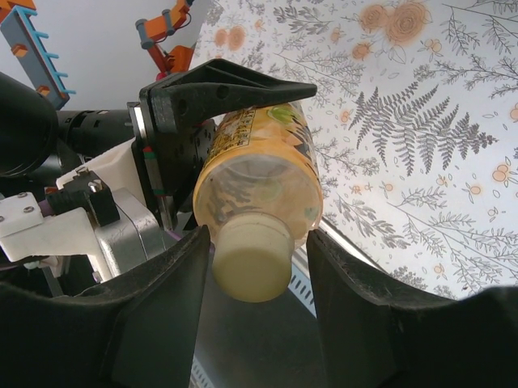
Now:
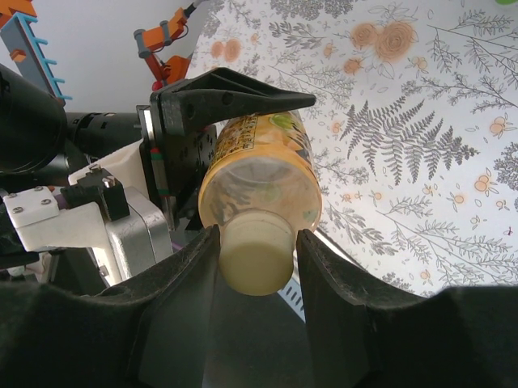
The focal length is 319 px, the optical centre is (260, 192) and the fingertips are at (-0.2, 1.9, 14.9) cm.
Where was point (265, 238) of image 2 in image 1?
[260, 242]
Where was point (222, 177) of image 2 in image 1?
[220, 174]
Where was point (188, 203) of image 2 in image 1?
[186, 202]
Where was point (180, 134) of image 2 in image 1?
[173, 131]
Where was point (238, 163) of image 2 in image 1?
[233, 161]
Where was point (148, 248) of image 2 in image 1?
[140, 253]
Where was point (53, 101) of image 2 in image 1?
[42, 100]
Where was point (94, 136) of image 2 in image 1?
[87, 135]
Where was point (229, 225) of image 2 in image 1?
[223, 227]
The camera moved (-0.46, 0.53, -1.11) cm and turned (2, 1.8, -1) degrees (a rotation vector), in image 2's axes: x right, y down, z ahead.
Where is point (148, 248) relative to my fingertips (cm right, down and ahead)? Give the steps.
Same point in image 1: (140, 253)
Lens distortion: small
Without the rotation = (140, 253) rotated by (-2, -1.8, 1) degrees = (126, 263)
Parallax in x = 126 - 148 = -22 px
Pixels from centre = 126 - 260 = -134 px
Depth = (focal length * move right - pixels from centre * move ahead) / parallax = (319 * (-0.46) - (-134) * (-1.11)) / (-22) = (-146.74 - 148.74) / (-22) = -295.48 / (-22) = 13.4 cm
Right of the camera = (x - centre x) * depth / focal length = (148 - 260) * 13.4 / 319 = -4.7 cm
Down from the camera = (y - centre y) * depth / focal length = (248 - 192) * 13.4 / 319 = 2.4 cm
Offset = (right, down, depth) - fingertips = (-4.7, 2.4, 13.4) - (-0.2, 1.9, 14.9) = (-4.5, 0.5, -1.5) cm
Would closing now pinch that exact spot? maybe
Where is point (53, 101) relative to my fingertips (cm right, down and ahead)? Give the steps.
Same point in image 1: (42, 100)
Lens distortion: small
Without the rotation = (42, 100) rotated by (-2, -1.8, 1) degrees = (31, 106)
Parallax in x = 31 - 53 = -22 px
Pixels from centre = 31 - 260 = -229 px
Depth = (focal length * move right - pixels from centre * move ahead) / parallax = (319 * (-0.46) - (-229) * (-1.11)) / (-22) = (-146.74 - 254.19) / (-22) = -400.93 / (-22) = 18.2 cm
Right of the camera ≈ -12.0 cm
Down from the camera ≈ -5.3 cm
Offset = (right, down, depth) - fingertips = (-12.0, -5.3, 18.2) - (-0.2, 1.9, 14.9) = (-11.8, -7.2, 3.3) cm
Would closing now pinch that exact spot? no
